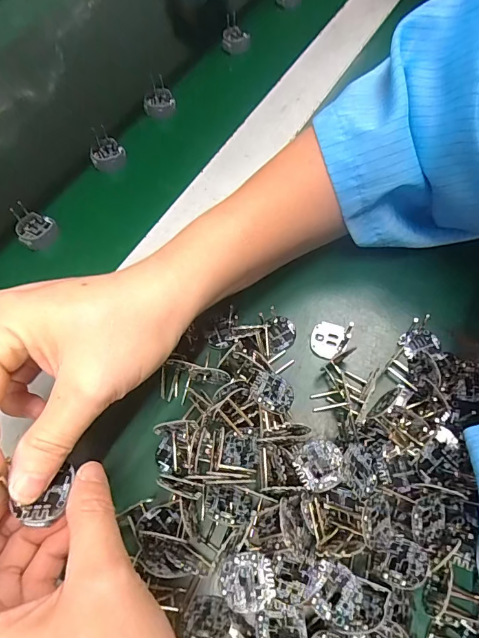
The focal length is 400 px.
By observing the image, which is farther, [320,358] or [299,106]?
[299,106]

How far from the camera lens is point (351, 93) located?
0.812ft

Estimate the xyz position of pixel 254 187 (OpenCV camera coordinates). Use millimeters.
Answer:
(8, -73, 224)

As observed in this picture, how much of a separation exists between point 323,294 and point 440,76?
13.8cm

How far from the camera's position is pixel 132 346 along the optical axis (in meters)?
0.167

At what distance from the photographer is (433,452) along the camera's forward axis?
0.213 meters

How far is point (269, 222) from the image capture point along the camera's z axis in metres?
0.213

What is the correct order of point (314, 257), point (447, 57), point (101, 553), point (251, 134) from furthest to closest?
1. point (251, 134)
2. point (314, 257)
3. point (447, 57)
4. point (101, 553)

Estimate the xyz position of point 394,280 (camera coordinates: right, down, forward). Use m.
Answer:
(0.106, -0.026, 0.274)

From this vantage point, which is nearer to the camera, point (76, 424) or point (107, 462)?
point (76, 424)

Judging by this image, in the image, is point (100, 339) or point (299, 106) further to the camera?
point (299, 106)

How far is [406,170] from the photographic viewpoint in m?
0.223

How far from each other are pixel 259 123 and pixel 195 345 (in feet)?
0.707

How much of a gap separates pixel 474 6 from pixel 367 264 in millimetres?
146

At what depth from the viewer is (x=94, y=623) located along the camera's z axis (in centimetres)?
13.0

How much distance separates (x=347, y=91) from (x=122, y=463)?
26.5cm

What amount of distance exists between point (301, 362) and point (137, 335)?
0.384 feet

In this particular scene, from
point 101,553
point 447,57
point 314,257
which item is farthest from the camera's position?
point 314,257

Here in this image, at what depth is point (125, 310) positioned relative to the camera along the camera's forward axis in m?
0.168

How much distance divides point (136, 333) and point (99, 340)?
0.015m

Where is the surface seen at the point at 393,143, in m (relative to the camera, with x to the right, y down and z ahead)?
(0.083, -0.094, 0.215)

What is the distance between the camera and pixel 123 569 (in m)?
0.145

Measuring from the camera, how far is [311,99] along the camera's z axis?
0.367 meters
